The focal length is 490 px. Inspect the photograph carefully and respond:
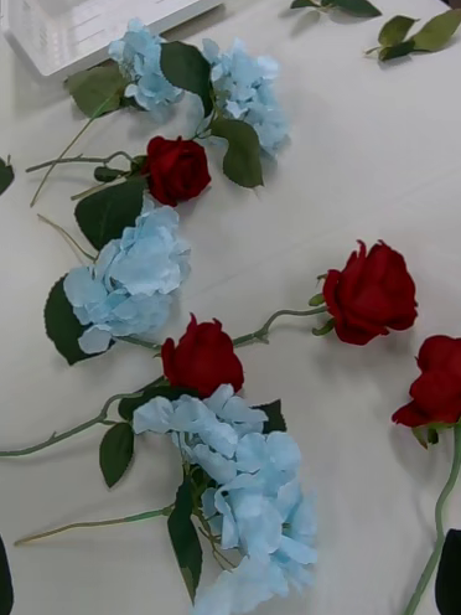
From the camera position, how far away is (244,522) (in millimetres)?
317

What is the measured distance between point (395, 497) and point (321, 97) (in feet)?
1.571

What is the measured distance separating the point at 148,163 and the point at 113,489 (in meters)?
0.366

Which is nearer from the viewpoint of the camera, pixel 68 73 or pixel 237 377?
pixel 237 377

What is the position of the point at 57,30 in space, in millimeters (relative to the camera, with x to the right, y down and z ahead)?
(-329, -528, 904)

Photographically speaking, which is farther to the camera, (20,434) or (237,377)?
(20,434)

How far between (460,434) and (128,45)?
0.624 m

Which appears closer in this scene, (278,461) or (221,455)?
(221,455)

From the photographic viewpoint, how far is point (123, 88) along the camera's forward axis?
751 millimetres

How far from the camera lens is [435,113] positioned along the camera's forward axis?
0.553 metres

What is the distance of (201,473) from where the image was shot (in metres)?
0.348

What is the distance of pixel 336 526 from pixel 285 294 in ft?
0.715

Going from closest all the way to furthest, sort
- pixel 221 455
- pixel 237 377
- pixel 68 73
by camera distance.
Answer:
pixel 221 455 < pixel 237 377 < pixel 68 73

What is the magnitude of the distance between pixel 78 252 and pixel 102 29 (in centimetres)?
49.9

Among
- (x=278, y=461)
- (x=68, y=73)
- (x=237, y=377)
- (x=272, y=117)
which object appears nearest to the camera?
(x=278, y=461)

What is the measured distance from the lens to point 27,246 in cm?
65.1

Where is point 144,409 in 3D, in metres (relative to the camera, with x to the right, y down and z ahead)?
(-0.069, 0.081, 0.385)

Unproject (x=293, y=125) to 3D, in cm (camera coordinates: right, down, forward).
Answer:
(7.8, -22.8, 61.1)

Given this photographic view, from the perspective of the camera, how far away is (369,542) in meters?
0.371

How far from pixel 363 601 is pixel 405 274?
0.849 ft

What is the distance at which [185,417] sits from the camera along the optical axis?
0.366 m

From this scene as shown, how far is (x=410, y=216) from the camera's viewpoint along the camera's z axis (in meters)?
0.498

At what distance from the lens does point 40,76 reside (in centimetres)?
78.0
